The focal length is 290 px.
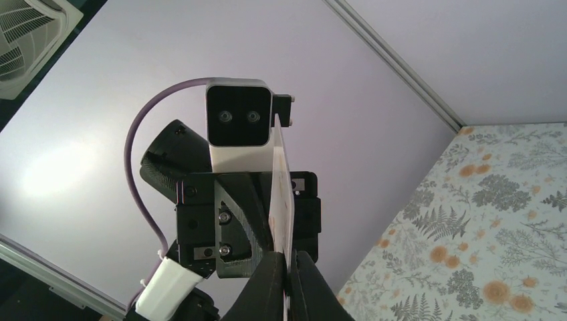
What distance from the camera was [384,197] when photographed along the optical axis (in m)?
0.884

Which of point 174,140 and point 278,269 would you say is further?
point 174,140

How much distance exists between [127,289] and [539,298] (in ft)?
2.946

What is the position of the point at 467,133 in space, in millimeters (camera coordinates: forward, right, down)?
(822, 526, -85)

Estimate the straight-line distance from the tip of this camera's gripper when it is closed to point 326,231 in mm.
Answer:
793

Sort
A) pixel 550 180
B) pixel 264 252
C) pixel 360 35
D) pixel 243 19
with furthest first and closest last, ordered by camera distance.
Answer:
pixel 360 35 > pixel 243 19 > pixel 550 180 > pixel 264 252

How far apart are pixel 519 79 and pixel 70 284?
45.92 inches

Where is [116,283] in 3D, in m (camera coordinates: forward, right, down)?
(0.767, -0.454, 0.324)

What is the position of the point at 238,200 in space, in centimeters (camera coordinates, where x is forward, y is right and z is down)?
(15.7, -2.5, 2.1)

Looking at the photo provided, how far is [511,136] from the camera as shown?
2.254ft

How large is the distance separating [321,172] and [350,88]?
0.256 meters

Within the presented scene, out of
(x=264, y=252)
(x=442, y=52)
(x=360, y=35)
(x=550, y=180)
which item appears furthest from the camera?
(x=360, y=35)

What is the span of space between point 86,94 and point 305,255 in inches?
31.92

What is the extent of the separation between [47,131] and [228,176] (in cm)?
75.3

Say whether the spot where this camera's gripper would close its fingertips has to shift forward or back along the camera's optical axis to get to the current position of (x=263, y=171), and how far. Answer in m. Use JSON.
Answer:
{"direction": "forward", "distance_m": 0.104}

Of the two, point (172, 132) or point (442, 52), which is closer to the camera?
point (172, 132)

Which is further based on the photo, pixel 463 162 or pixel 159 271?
pixel 463 162

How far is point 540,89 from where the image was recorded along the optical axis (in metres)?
0.585

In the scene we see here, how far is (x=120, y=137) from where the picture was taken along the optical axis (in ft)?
2.376

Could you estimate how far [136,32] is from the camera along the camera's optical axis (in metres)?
0.702

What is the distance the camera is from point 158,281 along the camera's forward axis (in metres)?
0.386

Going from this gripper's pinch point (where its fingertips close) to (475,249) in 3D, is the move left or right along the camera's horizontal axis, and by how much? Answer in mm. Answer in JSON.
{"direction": "right", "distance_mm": 383}

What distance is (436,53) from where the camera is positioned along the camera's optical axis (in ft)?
2.310

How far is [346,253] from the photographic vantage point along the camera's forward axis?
88.1 cm

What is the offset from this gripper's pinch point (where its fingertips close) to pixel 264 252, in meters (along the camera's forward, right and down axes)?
(0.025, -0.010, 0.004)

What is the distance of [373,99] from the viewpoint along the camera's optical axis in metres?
0.840

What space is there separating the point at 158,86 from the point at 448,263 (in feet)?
2.598
